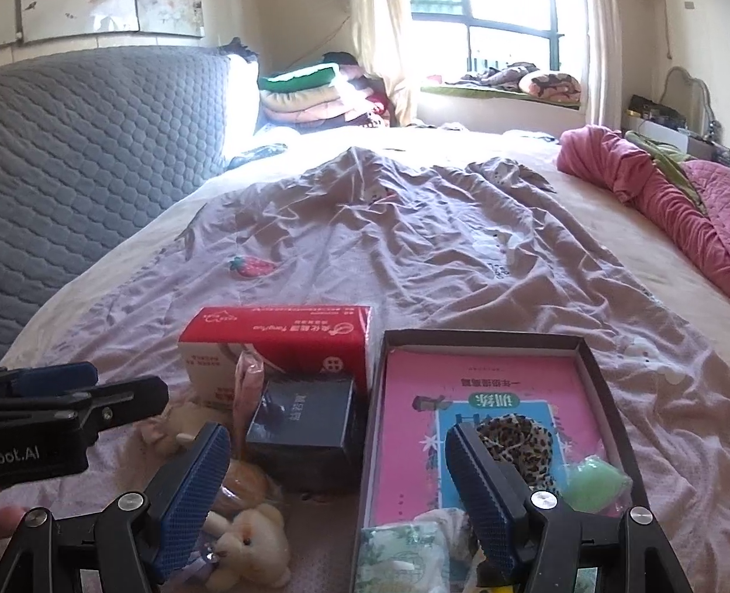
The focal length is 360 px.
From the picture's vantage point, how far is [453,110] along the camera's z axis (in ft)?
8.395

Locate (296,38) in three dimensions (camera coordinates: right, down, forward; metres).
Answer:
(-0.477, -1.987, 2.208)

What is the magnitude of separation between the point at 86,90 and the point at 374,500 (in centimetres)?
103.8

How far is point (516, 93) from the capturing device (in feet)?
7.964

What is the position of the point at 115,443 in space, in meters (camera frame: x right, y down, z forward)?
(-0.249, 0.141, 0.275)

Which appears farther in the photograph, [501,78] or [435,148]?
[501,78]

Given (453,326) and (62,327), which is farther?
(62,327)

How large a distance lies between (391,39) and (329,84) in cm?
93.7

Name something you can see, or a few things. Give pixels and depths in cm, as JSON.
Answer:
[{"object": "tray", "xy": [563, 375], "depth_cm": 33.0}]

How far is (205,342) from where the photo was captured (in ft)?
0.968

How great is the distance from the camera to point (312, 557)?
0.207 metres

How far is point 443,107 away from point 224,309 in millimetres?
2803

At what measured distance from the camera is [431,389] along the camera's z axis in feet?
1.075

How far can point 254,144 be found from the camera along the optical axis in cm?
143.0

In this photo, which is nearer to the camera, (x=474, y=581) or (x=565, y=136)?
(x=474, y=581)

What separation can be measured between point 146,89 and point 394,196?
85.0 centimetres

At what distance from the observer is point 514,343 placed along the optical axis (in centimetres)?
35.4

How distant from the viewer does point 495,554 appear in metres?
0.066
